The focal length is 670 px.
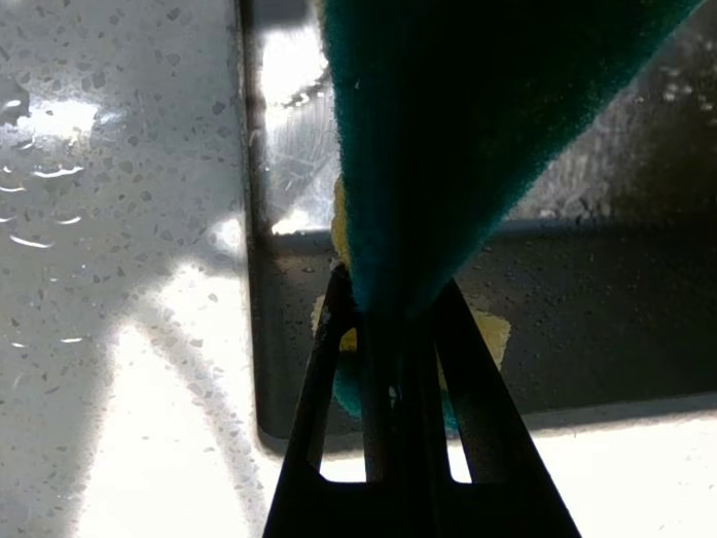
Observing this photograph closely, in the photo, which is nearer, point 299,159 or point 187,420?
point 187,420

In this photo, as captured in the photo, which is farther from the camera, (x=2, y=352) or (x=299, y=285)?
(x=299, y=285)

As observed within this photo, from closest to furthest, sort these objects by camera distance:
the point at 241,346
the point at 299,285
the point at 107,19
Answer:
the point at 107,19, the point at 241,346, the point at 299,285

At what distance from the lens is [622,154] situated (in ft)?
1.644

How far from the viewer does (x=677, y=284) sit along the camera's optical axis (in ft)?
1.440

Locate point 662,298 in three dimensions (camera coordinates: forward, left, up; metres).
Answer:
(0.421, -0.189, -0.019)

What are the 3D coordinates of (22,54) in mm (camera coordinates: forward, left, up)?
(199, 101, 64)

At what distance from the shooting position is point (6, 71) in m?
0.200

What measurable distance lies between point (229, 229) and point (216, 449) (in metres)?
0.093

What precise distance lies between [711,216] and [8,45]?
19.84 inches

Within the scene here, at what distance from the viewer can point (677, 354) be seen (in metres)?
0.362

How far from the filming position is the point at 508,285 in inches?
17.12

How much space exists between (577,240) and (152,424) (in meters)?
0.354

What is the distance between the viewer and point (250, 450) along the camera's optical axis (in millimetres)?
269

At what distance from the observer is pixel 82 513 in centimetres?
26.4

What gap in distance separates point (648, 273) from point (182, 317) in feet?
1.098

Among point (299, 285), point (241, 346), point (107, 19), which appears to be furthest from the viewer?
point (299, 285)

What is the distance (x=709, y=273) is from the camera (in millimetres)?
456

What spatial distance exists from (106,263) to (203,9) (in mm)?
89

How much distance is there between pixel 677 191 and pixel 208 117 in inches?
16.50

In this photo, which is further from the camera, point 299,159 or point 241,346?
point 299,159

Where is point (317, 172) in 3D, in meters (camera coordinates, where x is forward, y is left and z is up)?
(0.465, 0.028, 0.066)

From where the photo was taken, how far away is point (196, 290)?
0.238 metres
